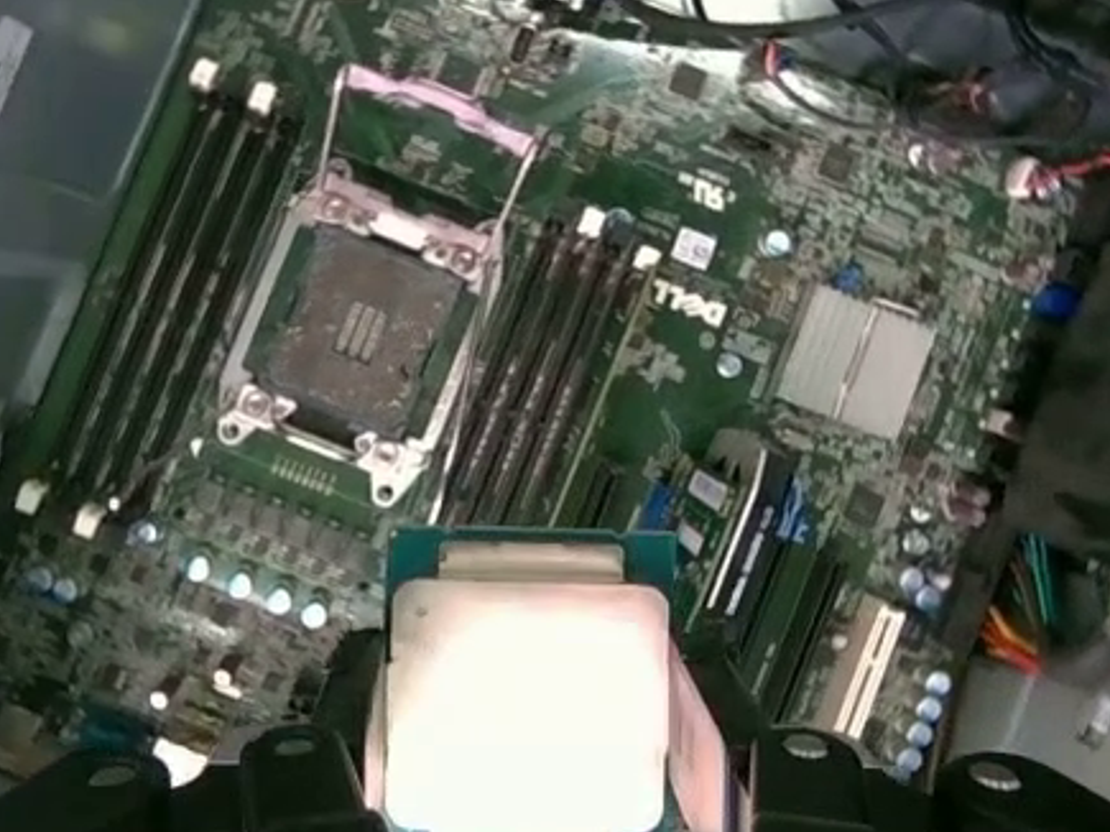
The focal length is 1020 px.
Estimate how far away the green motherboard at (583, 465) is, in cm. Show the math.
True span ≈ 30.7 cm
Endpoints: (97, 266), (937, 611)
Span in the image = √((937 - 97)² + (611 - 266)²) = 908 px
Depth = focal length · true span / span in the image = 1020 · 30.7 / 908 = 34.5 cm
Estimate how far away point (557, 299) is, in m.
0.341
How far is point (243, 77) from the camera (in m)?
0.332
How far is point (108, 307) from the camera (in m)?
0.338
